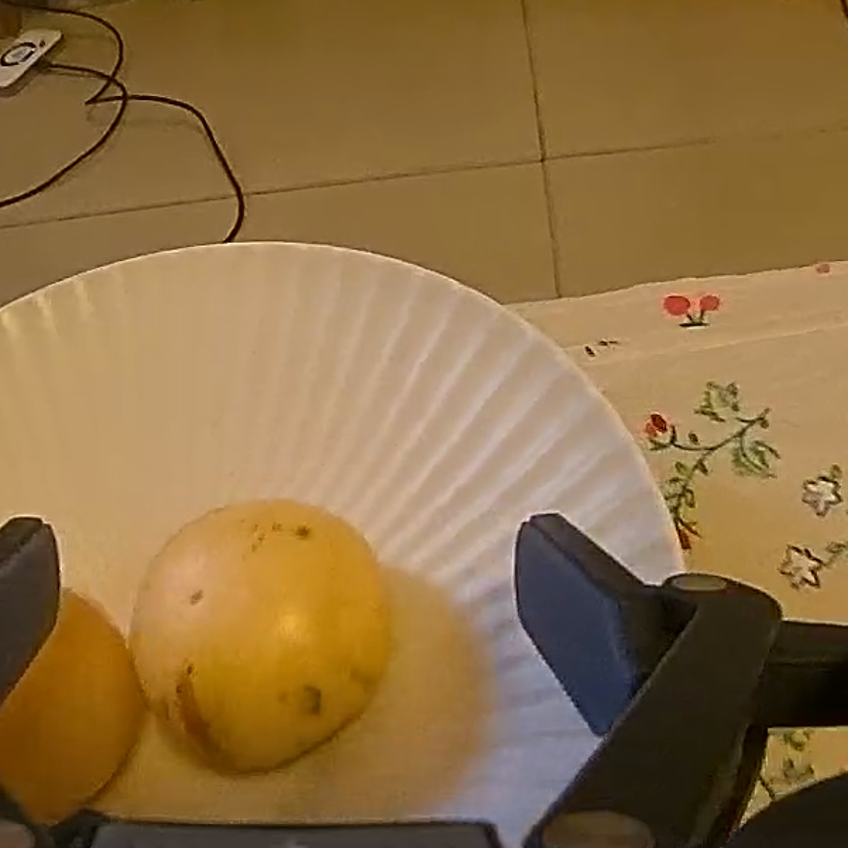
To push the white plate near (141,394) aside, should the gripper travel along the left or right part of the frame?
left
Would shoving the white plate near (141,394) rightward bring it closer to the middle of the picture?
yes
